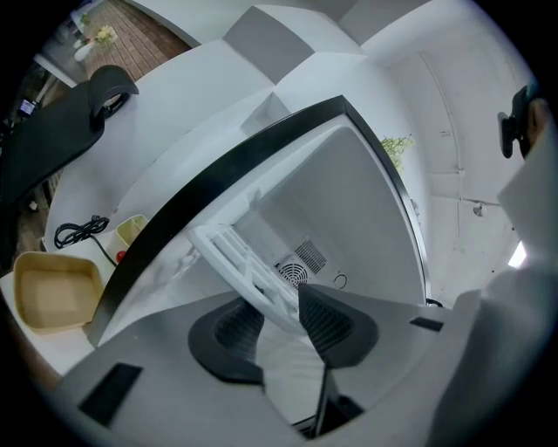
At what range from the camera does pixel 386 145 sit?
137 mm

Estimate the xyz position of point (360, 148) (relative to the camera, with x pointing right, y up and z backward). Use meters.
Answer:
(0.077, 0.069, -0.104)

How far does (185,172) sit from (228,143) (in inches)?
8.55

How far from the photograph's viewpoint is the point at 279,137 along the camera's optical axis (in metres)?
0.08

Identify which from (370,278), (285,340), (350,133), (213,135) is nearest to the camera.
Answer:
(350,133)

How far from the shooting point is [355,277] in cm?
30.2

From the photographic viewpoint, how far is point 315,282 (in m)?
0.31

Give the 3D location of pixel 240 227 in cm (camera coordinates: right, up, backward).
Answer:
(-8.3, -1.2, -27.2)

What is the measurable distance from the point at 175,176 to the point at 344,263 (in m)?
0.65

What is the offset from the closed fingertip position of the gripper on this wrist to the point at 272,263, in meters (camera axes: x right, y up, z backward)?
(-0.023, -0.040, -0.175)

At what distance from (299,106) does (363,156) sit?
0.52m

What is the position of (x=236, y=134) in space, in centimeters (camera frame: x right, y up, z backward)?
(-18.7, 38.1, -50.2)

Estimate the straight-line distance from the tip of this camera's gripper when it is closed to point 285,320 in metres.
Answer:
0.03

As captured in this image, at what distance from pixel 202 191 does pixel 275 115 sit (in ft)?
2.02

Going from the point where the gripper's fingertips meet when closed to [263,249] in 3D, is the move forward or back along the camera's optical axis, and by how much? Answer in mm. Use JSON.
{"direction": "forward", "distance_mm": 172}

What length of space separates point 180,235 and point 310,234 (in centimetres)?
27.0

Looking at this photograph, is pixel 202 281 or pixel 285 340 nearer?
pixel 202 281

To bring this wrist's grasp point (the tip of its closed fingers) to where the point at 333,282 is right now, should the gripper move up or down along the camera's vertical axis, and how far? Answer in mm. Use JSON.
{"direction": "down", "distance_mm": 109}

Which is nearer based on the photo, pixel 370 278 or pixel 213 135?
pixel 370 278

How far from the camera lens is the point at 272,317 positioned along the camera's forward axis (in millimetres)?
81

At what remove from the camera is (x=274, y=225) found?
28.7 centimetres

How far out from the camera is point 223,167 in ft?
0.24

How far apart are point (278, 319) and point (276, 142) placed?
0.12 meters

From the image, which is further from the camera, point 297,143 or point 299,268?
point 299,268

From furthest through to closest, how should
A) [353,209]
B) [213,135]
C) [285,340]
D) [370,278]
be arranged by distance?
[213,135] → [285,340] → [370,278] → [353,209]

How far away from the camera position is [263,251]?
28.2 cm

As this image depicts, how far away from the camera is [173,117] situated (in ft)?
0.90
